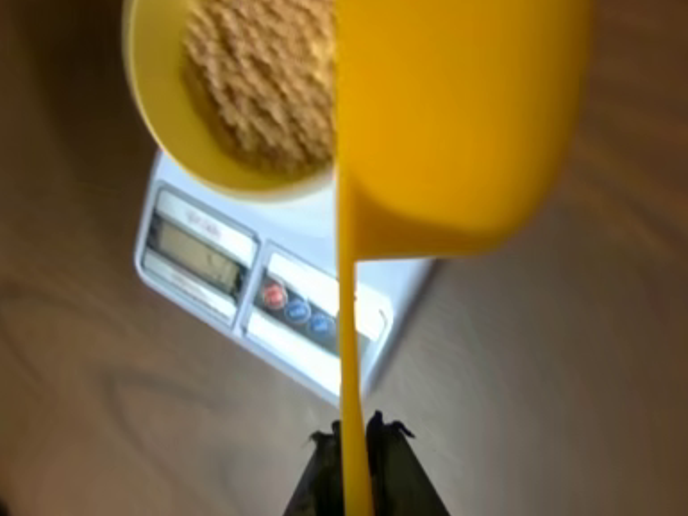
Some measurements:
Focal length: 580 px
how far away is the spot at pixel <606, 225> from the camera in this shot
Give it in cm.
Approx. 25 centimeters
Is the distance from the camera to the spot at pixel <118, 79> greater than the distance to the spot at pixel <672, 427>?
Yes
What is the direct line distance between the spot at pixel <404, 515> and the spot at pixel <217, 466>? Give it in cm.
Approx. 31 centimeters
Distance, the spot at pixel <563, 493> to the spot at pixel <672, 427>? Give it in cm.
Approx. 6 centimeters
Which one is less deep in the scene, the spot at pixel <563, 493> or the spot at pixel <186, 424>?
The spot at pixel <563, 493>
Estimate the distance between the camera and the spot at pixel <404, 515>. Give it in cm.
Approx. 6 centimeters
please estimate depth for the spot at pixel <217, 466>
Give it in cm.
Approx. 35 centimeters
